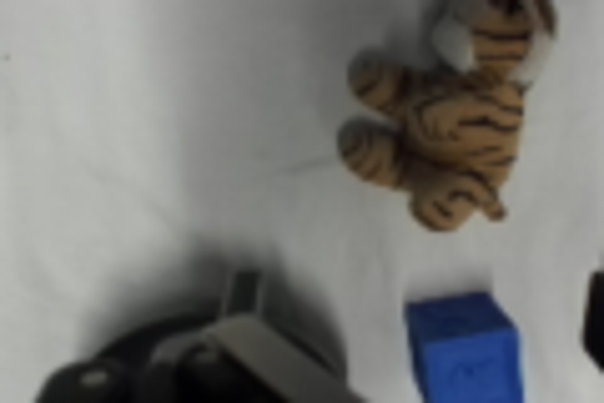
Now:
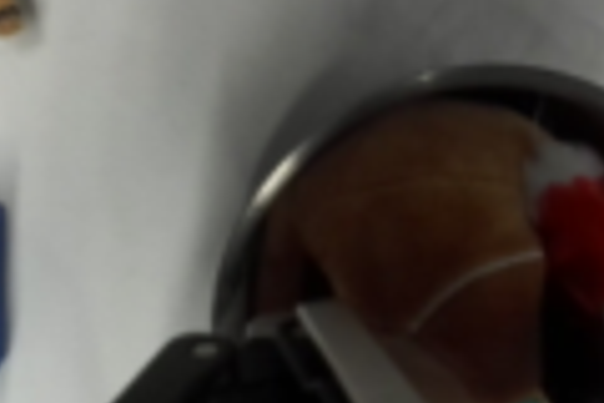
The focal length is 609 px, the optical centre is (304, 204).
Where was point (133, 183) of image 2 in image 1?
[544, 267]
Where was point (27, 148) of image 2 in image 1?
[494, 264]
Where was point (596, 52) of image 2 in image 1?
out of view
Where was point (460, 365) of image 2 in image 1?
out of view
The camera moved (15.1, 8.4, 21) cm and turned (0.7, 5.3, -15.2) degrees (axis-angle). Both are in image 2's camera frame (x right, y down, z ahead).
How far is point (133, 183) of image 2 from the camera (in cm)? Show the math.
Same point in image 1: (544, 267)
Lens distortion: small
With the camera's turn undone = (544, 267) rotated by (-0.7, -5.3, 15.2) degrees = (457, 324)
Parallax in x = 457 - 133 = 324 px
Pixels from centre = 457 - 304 = 153 px
Depth = (focal length * move right - pixels from centre * move ahead) / parallax = (609 * 15.1 - 153 * 21) / 324 = (9195.9 - 3213) / 324 = 5982.9 / 324 = 18.5 cm
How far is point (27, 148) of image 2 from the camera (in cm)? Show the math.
Same point in image 1: (494, 264)
Lens distortion: small
With the camera's turn undone = (494, 264) rotated by (-0.7, -5.3, 15.2) degrees = (412, 309)
Parallax in x = 412 - 27 = 385 px
Pixels from centre = 412 - 304 = 108 px
Depth = (focal length * move right - pixels from centre * move ahead) / parallax = (609 * 15.1 - 108 * 21) / 385 = (9195.9 - 2268) / 385 = 6927.9 / 385 = 18.0 cm
